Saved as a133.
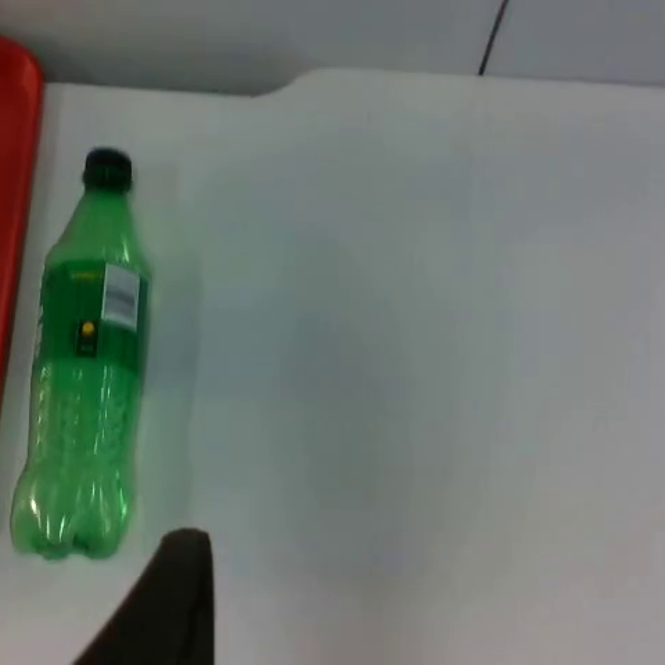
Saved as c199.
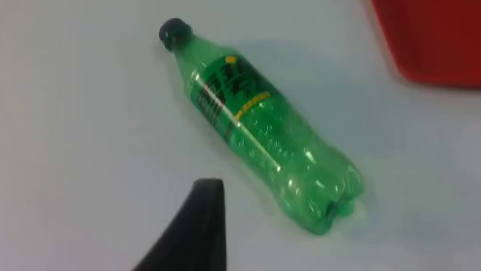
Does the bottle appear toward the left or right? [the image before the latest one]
Left.

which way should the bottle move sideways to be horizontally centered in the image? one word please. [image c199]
Left.

